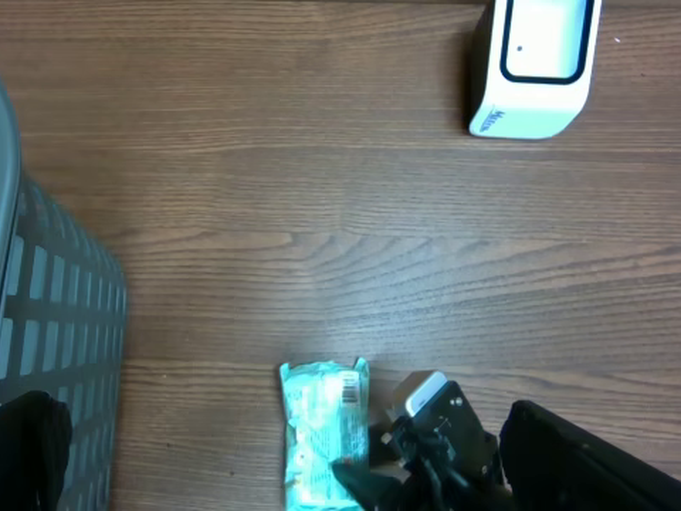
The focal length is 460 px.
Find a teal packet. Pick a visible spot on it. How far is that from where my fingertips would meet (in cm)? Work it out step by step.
Where the fingertips would meet: pixel (277, 420), depth ≈ 9.5 cm
Teal packet: pixel (325, 385), depth ≈ 39.5 cm
Ahead = object depth - fingertip depth = 39.5 - 9.5 = 30.0 cm
Right of the fingertips ≈ 3.8 cm
Down from the fingertips ≈ 7.6 cm
Distance = sqrt(ahead^2 + right^2 + down^2) = sqrt(30.0^2 + 3.8^2 + 7.6^2) = 31.2 cm
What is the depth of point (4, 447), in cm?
7.8
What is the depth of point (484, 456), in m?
0.292
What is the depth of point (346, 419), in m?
0.388
